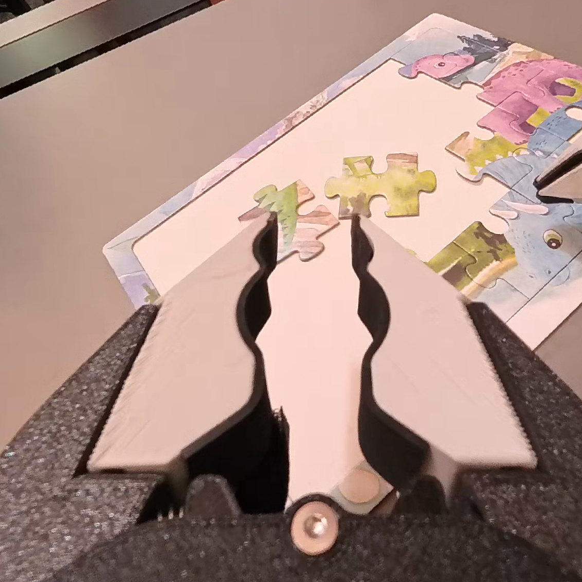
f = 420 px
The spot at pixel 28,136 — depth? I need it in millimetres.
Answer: 363 mm
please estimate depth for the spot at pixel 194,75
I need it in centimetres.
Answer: 34.3 cm
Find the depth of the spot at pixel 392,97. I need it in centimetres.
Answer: 26.9 cm
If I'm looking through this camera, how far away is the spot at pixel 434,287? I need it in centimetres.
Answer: 9.7 cm
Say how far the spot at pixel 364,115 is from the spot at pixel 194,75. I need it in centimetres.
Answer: 16.4 cm
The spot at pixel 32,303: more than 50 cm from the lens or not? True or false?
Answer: false
